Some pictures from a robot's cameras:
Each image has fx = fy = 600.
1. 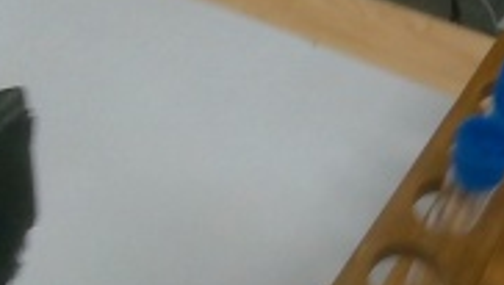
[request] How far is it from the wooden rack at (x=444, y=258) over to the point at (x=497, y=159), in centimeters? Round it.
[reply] 4 centimeters
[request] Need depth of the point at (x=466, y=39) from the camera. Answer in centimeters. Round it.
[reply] 42 centimeters
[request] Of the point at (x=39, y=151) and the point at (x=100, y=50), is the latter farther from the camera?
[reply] yes
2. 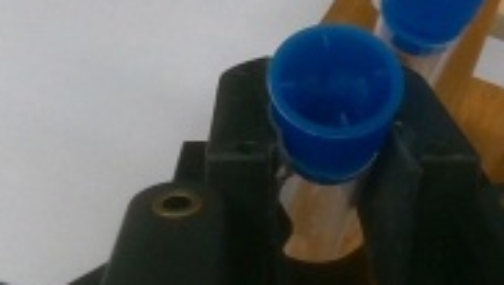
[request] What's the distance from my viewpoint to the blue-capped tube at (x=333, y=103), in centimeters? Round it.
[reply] 7 centimeters
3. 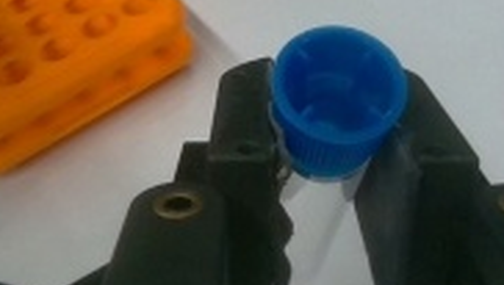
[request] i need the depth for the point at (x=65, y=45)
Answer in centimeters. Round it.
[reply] 29 centimeters
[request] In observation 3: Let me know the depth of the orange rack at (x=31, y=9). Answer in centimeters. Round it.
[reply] 30 centimeters
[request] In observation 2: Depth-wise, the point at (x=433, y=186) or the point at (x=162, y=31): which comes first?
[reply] the point at (x=433, y=186)
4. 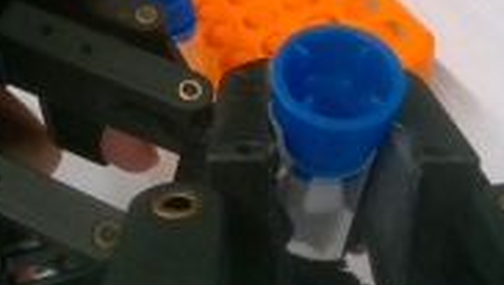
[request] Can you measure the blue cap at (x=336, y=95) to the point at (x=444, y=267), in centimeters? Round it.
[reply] 3 centimeters
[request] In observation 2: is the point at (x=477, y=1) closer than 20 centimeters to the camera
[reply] yes
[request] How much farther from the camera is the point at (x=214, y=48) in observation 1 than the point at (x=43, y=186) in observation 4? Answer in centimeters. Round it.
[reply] 28 centimeters
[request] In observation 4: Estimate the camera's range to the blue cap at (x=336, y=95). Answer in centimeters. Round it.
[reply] 10 centimeters
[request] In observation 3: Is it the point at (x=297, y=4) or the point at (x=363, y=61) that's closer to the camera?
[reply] the point at (x=363, y=61)
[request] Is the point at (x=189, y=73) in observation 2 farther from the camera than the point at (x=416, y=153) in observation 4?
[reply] yes
